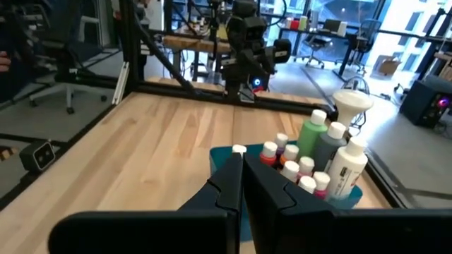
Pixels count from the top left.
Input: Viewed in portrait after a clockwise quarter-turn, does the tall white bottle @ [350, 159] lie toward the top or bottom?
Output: bottom
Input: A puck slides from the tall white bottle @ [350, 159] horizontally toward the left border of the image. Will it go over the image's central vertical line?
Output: yes
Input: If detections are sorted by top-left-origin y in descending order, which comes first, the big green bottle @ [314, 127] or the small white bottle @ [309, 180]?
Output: the small white bottle
